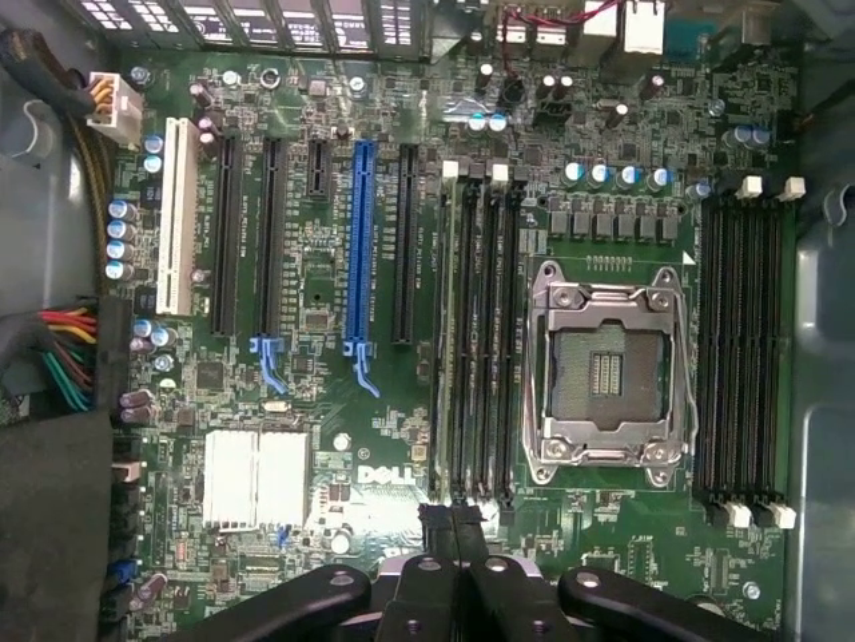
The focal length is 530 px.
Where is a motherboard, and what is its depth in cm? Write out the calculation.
Pixel: (456, 280)
Edge pixels: (131, 345), (787, 342)
Apparent size = sqrt((787 - 131)^2 + (345 - 342)^2) = 656 px
True size: about 30.1 cm
Distance = focal length * true size / apparent size = 530 * 30.1 / 656 = 24.3 cm
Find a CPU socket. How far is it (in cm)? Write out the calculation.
Pixel: (607, 393)
Edge pixels: (607, 465), (613, 285)
Apparent size = sqrt((613 - 607)^2 + (465 - 285)^2) = 180 px
True size: about 8.3 cm
Distance = focal length * true size / apparent size = 530 * 8.3 / 180 = 24.4 cm
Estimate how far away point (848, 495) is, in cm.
21.7
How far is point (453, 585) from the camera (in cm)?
9.3
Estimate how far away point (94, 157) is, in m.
0.229
